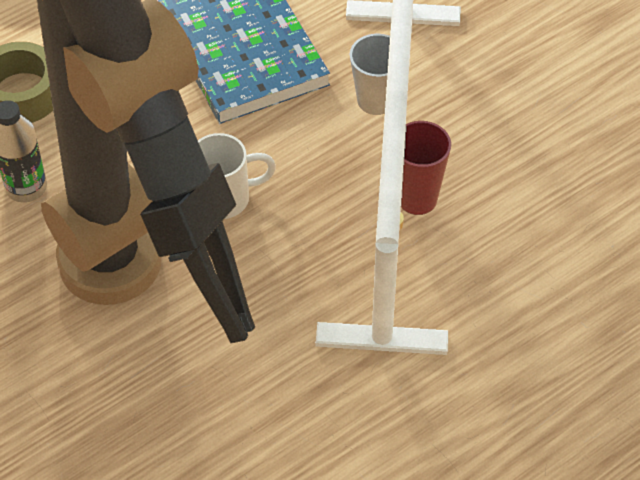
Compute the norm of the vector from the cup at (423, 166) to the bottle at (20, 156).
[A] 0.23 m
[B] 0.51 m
B
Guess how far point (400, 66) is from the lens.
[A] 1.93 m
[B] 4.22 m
A
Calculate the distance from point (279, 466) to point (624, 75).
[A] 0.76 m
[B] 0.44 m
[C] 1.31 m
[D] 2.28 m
A
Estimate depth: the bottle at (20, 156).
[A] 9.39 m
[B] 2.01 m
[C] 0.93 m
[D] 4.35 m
B
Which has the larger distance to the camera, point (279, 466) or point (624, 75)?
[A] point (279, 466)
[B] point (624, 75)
B
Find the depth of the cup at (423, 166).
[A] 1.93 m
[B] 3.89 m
A
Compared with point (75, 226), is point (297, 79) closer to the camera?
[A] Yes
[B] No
B
